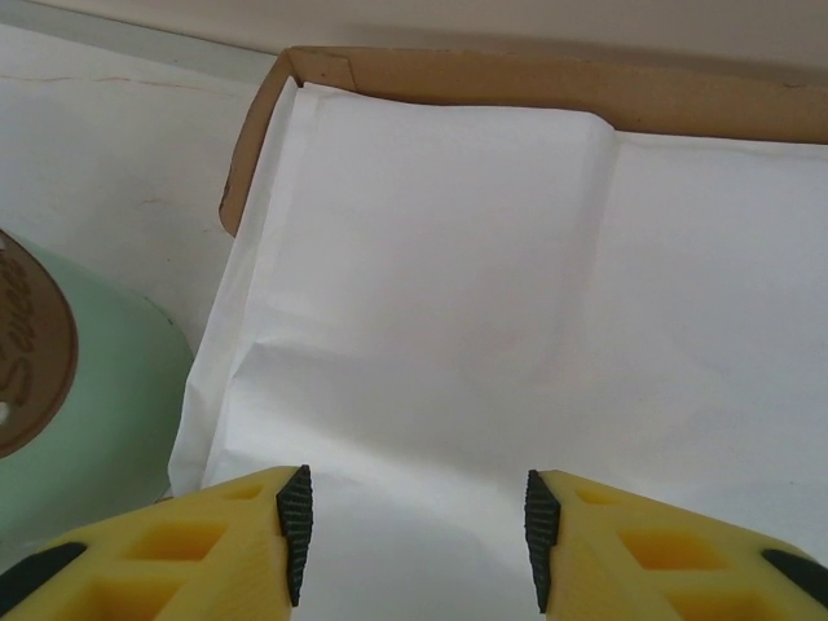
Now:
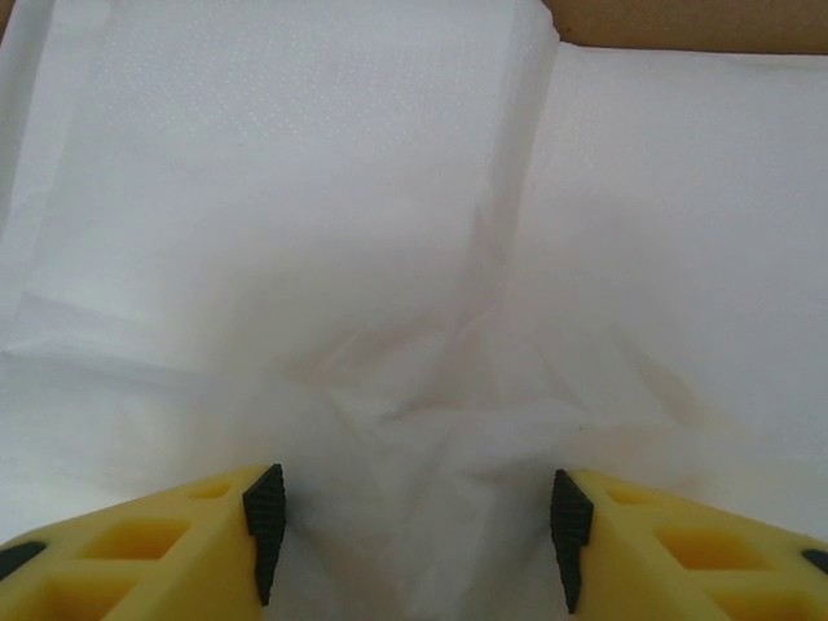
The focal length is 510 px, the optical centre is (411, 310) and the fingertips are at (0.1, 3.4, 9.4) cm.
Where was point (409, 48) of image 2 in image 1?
[519, 151]
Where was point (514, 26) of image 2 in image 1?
[588, 139]
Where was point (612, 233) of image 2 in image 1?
[659, 265]
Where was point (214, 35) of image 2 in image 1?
[389, 135]
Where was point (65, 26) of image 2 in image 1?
[296, 119]
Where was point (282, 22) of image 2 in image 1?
[434, 130]
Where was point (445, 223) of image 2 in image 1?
[546, 260]
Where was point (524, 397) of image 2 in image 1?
[599, 374]
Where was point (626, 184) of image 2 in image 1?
[670, 232]
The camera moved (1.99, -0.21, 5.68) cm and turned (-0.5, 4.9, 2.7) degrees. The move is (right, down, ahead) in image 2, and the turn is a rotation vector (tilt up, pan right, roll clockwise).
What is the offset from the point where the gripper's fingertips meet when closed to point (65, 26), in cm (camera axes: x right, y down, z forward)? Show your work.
In image 1: (296, 119)
Lens distortion: small
Without the rotation = (296, 119) rotated by (0.5, -4.9, -2.7) degrees = (239, 116)
Parallax in x = 239 − 65 = 174 px
Pixels from centre = 239 − 411 = -172 px
Depth = (focal length × move right − pixels from centre × move ahead) ÷ parallax = (510 × 1.99 − (-172) × 5.68) ÷ 174 = (1014.9 − (-976.96)) ÷ 174 = 1991.86 ÷ 174 = 11.4 cm
Right of the camera = (x − centre x) × depth ÷ focal length = (65 − 411) × 11.4 ÷ 510 = -7.7 cm
Down from the camera = (y − centre y) × depth ÷ focal length = (26 − 310) × 11.4 ÷ 510 = -6.3 cm
Offset = (right, down, depth) − fingertips = (-7.7, -6.3, 11.4) − (0.1, 3.4, 9.4) = (-7.8, -9.7, 2.0) cm
Would the fingertips close on that exact spot? no
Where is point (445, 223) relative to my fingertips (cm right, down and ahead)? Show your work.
In image 1: (546, 260)
Lens distortion: small
Without the rotation = (546, 260) rotated by (0.5, -4.9, -2.7) degrees = (498, 251)
Parallax in x = 498 − 445 = 53 px
Pixels from centre = 498 − 411 = 87 px
Depth = (focal length × move right − pixels from centre × move ahead) ÷ parallax = (510 × 1.99 − 87 × 5.68) ÷ 53 = (1014.9 − 494.16) ÷ 53 = 520.74 ÷ 53 = 9.8 cm
Right of the camera = (x − centre x) × depth ÷ focal length = (445 − 411) × 9.8 ÷ 510 = 0.7 cm
Down from the camera = (y − centre y) × depth ÷ focal length = (223 − 310) × 9.8 ÷ 510 = -1.7 cm
Offset = (right, down, depth) − fingertips = (0.7, -1.7, 9.8) − (0.1, 3.4, 9.4) = (0.6, -5.1, 0.4) cm
Would the fingertips close on that exact spot? no
